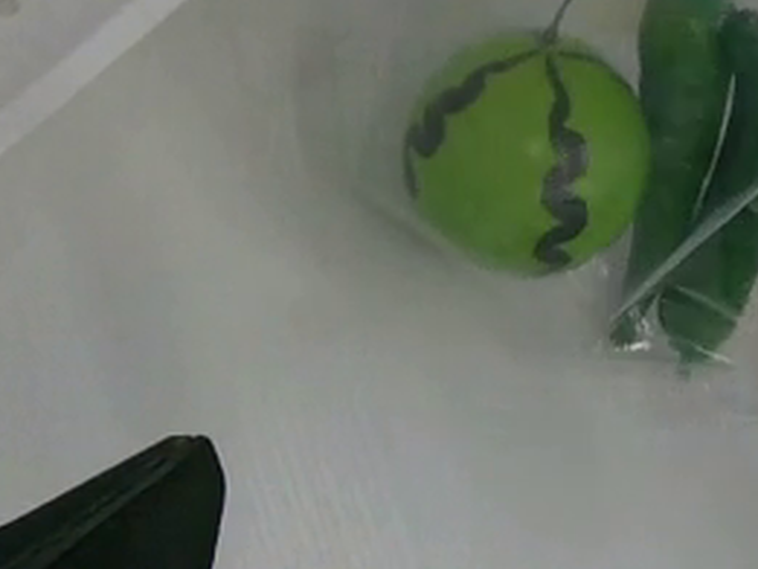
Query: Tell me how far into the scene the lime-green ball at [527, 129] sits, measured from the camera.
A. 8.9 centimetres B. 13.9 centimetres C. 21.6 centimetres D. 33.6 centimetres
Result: D
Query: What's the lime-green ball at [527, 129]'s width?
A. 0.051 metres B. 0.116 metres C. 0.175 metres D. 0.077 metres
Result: D
